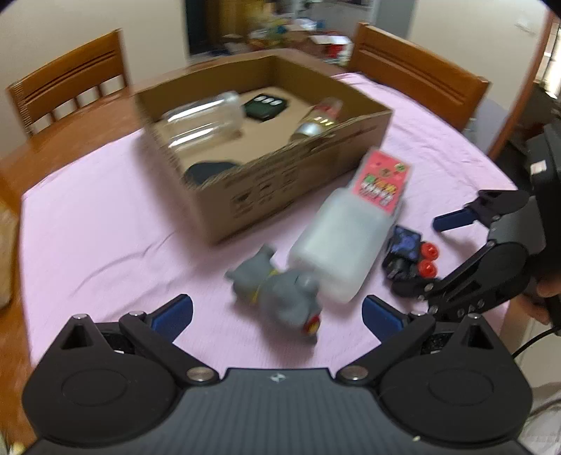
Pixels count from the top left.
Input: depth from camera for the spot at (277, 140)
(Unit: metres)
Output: 0.307 m
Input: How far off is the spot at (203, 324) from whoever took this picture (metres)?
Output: 0.191 m
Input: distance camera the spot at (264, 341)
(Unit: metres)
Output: 0.188 m
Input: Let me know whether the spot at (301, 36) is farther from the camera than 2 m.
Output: Yes
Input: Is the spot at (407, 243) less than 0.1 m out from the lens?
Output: No
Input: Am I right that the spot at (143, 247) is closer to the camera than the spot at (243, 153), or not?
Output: Yes
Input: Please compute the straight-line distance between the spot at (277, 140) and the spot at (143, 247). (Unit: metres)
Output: 0.199 m
